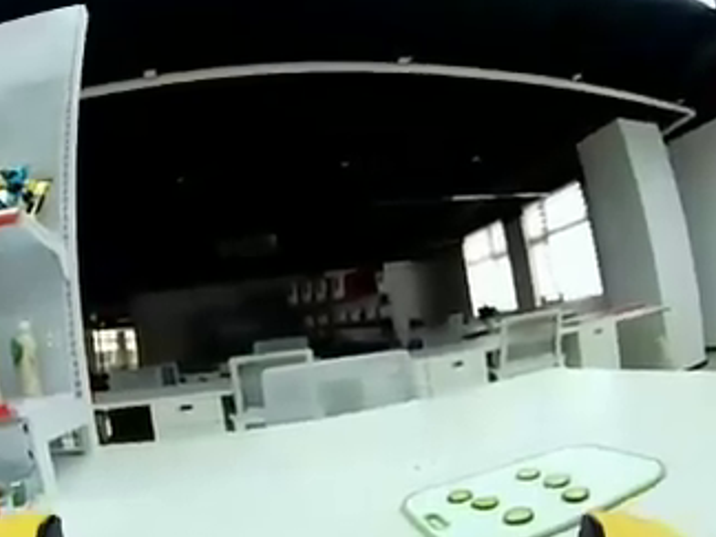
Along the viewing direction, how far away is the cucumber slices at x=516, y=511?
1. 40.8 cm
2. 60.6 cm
1
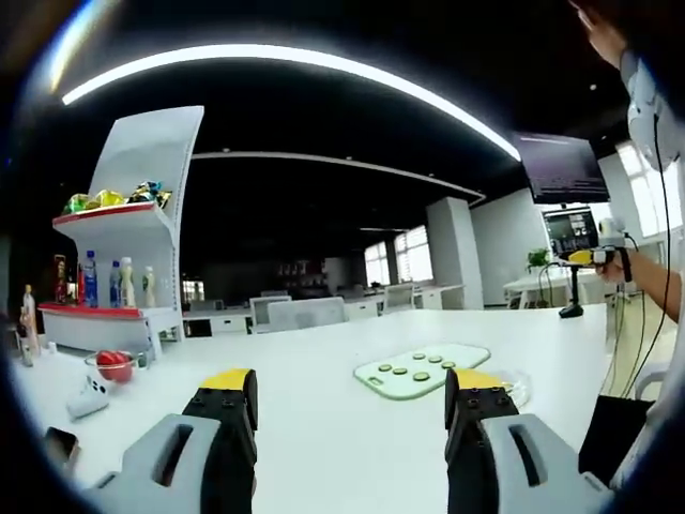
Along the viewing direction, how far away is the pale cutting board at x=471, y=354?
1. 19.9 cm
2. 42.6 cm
2
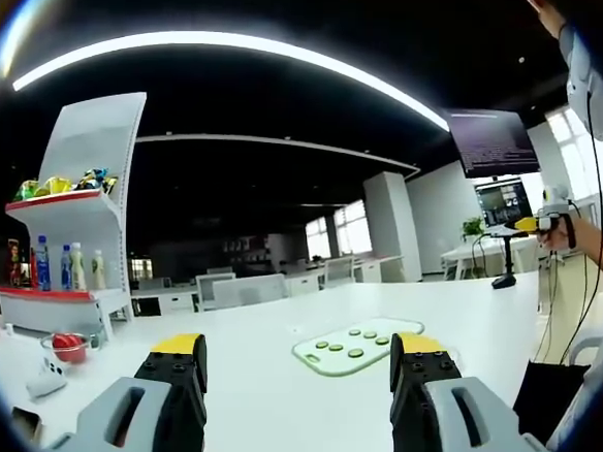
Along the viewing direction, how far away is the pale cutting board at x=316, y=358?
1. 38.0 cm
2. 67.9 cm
1
